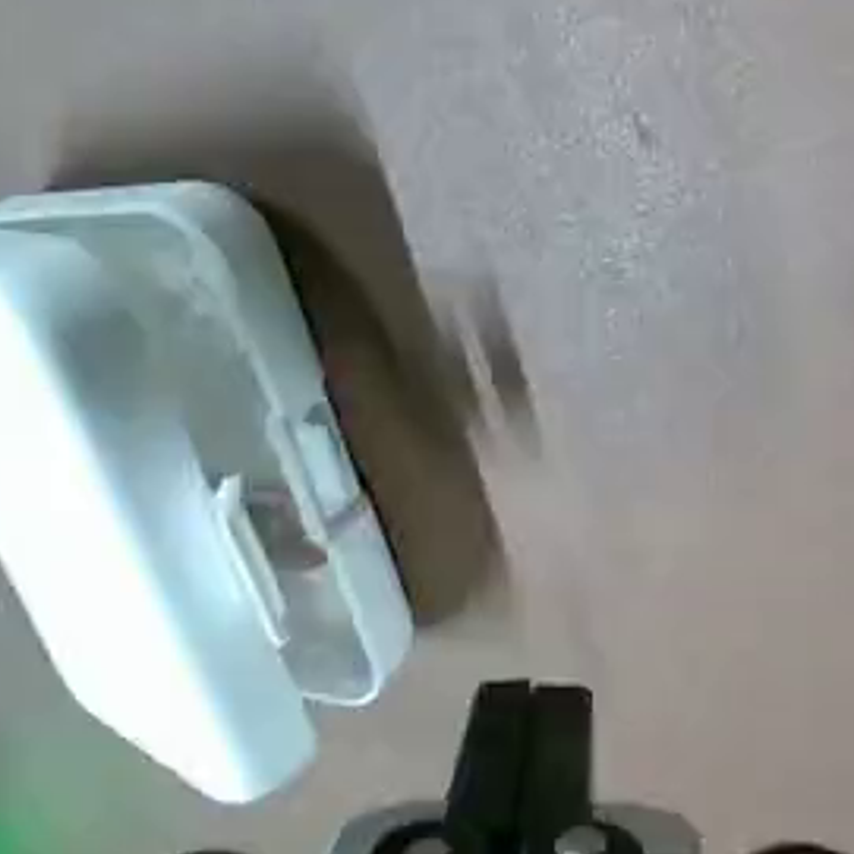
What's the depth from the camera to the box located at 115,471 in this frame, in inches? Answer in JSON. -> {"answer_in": 8}
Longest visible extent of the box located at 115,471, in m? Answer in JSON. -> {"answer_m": 0.12}
